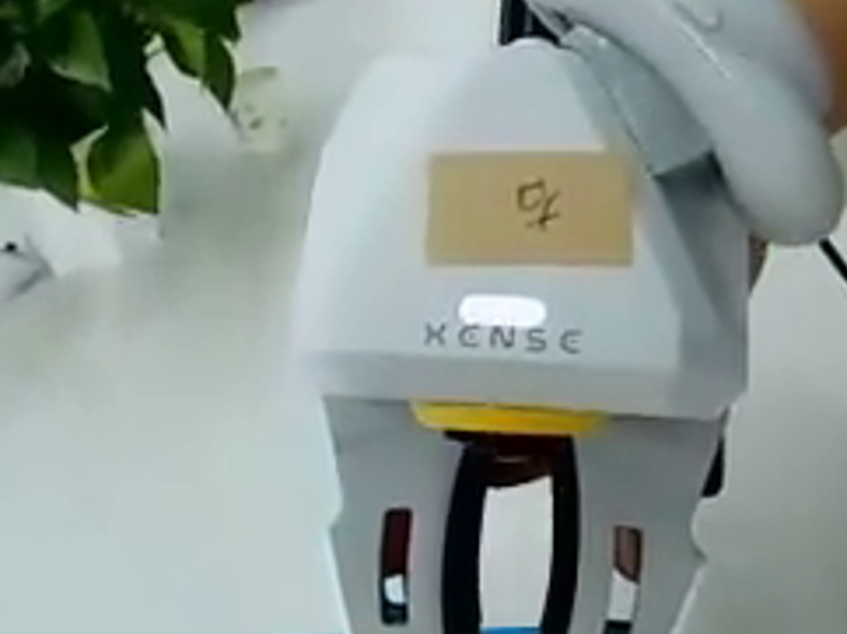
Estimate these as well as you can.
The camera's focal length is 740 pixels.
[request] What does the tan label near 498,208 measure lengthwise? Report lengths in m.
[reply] It comes to about 0.025 m.
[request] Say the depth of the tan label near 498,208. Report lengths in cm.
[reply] Close to 8.9 cm.
